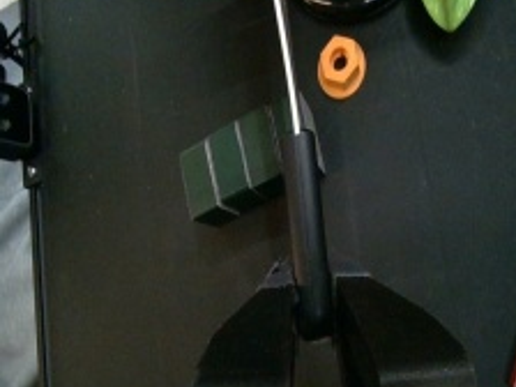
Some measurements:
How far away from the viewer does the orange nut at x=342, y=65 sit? That's 25.0 centimeters.
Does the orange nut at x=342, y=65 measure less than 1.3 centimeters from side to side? Nope.
